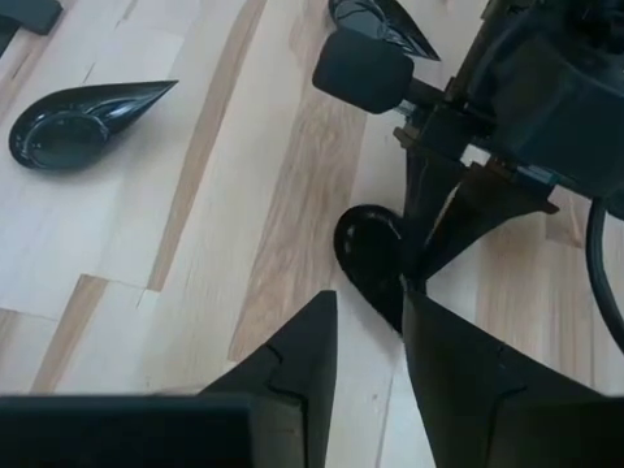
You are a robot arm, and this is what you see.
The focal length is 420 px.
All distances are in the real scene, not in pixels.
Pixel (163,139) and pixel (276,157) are 0.070 metres apart.
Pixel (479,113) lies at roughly 0.185 metres from the camera.
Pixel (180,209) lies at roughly 0.249 metres from the camera.
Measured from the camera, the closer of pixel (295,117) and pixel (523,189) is pixel (523,189).
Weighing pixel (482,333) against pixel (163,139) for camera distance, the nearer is pixel (482,333).
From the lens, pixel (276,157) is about 0.267 metres away.
